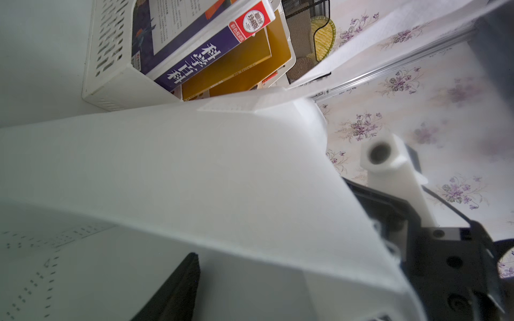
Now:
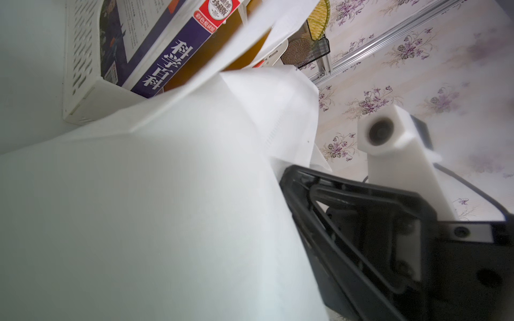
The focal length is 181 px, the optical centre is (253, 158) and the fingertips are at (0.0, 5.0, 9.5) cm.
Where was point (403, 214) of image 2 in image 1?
[395, 215]
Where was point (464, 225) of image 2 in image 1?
[441, 229]
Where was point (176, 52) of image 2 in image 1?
[205, 53]
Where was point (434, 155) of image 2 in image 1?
[422, 178]
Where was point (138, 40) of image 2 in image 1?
[169, 36]
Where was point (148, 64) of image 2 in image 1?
[177, 60]
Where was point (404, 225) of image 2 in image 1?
[395, 223]
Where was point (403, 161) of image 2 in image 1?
[396, 178]
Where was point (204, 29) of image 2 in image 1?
[234, 38]
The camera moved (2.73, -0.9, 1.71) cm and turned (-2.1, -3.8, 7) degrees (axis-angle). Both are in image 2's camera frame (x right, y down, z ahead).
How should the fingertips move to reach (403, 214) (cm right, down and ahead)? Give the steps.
Match in image 1: (395, 215)
Lens distortion: small
With the camera's turn undone = (395, 215) rotated by (2.1, 3.8, -7) degrees = (420, 192)
Disparity in y = 192 - 214 = -22 px
Pixels from centre = 192 - 158 = 34 px
Depth = (focal length * move down - pixels from centre * move ahead) / disparity = (181 * (-0.9) - 34 * 1.71) / (-22) = (-162.9 - 58.14) / (-22) = -221.04 / (-22) = 10.0 cm
Right of the camera ~ 8.3 cm
Down from the camera ~ 2.9 cm
From the fingertips = (right, down, depth) - fingertips = (8.3, 2.9, 10.0) - (0.0, 5.0, 9.5) = (8.3, -2.1, 0.5) cm
Would closing now pinch that exact spot? no
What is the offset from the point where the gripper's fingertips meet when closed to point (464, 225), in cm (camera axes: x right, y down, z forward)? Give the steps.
Match in image 1: (441, 229)
Lens distortion: small, but non-square pixels can throw off triangulation
Estimated depth ~ 8.7 cm
Right of the camera ~ 10.2 cm
Down from the camera ~ 3.0 cm
From the fingertips = (right, down, depth) - fingertips = (10.2, 3.0, 8.7) - (0.0, 5.0, 9.5) = (10.2, -2.0, -0.8) cm
Would closing now pinch that exact spot? no
